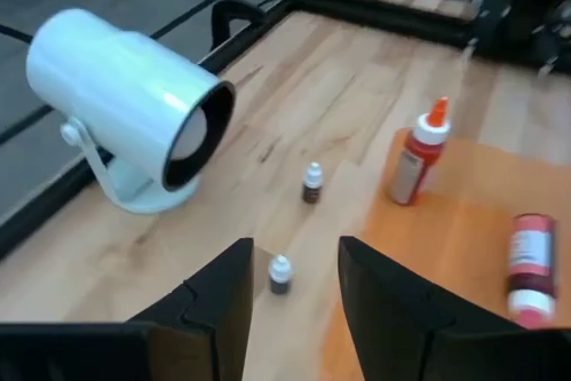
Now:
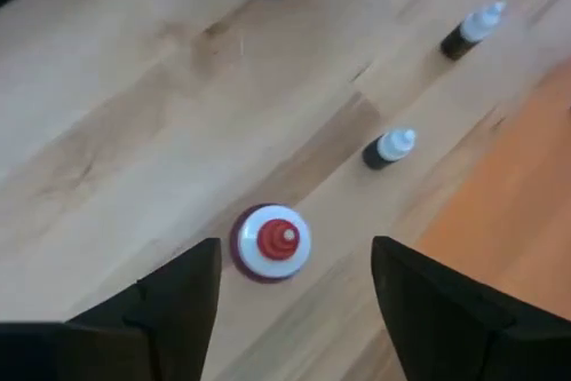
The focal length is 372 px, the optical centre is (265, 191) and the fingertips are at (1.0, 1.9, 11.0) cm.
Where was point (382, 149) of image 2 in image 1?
[273, 276]
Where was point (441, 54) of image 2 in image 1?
[304, 202]
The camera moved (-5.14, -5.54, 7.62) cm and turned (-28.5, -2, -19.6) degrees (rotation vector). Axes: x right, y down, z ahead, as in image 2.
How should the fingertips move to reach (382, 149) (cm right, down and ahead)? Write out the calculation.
Match in image 1: (273, 276)
Lens distortion: small
Without the rotation = (273, 276) rotated by (28.5, 2, 19.6) degrees = (289, 91)
Parallax in x = 289 − 382 = -93 px
Pixels from centre = 289 − 265 = 24 px
Depth = (focal length × move right − pixels from centre × move ahead) / parallax = (372 × (-5.14) − 24 × 7.62) / (-93) = (-1912.08 − 182.88) / (-93) = -2094.96 / (-93) = 22.5 cm
Right of the camera = (x − centre x) × depth / focal length = (382 − 265) × 22.5 / 372 = 7.1 cm
Down from the camera = (y − centre y) × depth / focal length = (149 − 191) × 22.5 / 372 = -2.5 cm
Offset = (right, down, depth) − fingertips = (7.1, -2.5, 22.5) − (1.0, 1.9, 11.0) = (6.1, -4.4, 11.5) cm
Would closing now pinch that exact spot? no
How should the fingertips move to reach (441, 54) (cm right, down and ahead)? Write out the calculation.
Match in image 1: (304, 202)
Lens distortion: small
Without the rotation = (304, 202) rotated by (28.5, 2, 19.6) degrees = (350, 24)
Parallax in x = 350 − 441 = -91 px
Pixels from centre = 350 − 265 = 85 px
Depth = (focal length × move right − pixels from centre × move ahead) / parallax = (372 × (-5.14) − 85 × 7.62) / (-91) = (-1912.08 − 647.7) / (-91) = -2559.78 / (-91) = 28.1 cm
Right of the camera ≈ 13.4 cm
Down from the camera ≈ -10.5 cm
Offset = (right, down, depth) − fingertips = (13.4, -10.5, 28.1) − (1.0, 1.9, 11.0) = (12.4, -12.4, 17.1) cm
Would closing now pinch that exact spot? no
